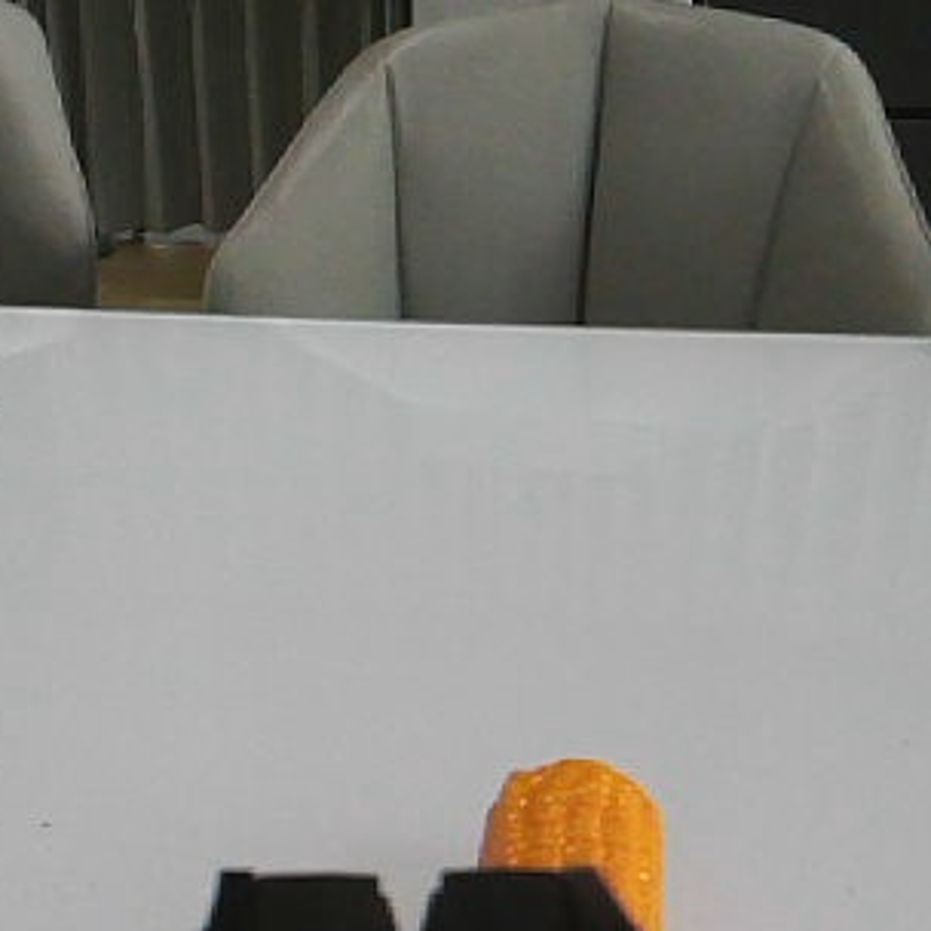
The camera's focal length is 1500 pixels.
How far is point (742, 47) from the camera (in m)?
1.016
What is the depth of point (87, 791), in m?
0.457
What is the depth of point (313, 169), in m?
1.020
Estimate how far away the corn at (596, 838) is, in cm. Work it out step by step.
Physical size ≈ 4.5 cm
Edges: (500, 794), (664, 870)
Size in the image = √((664 − 500)² + (870 − 794)²) = 181 px
Distance = focal length × physical size / size in the image = 1500 × 4.5 / 181 = 37.3 cm
